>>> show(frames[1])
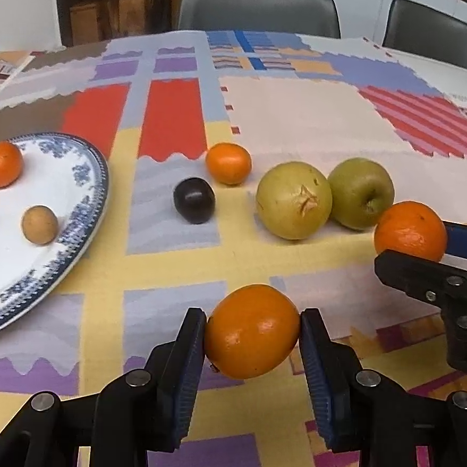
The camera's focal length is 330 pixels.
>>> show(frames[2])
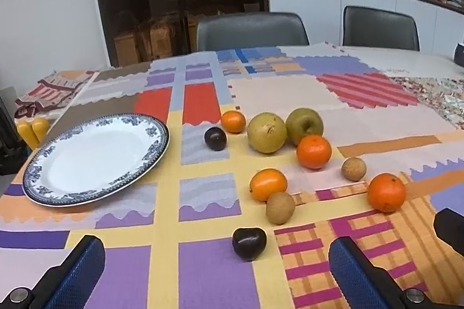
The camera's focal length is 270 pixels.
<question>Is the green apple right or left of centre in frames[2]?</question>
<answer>right</answer>
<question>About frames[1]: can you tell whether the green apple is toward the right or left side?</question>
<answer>right</answer>
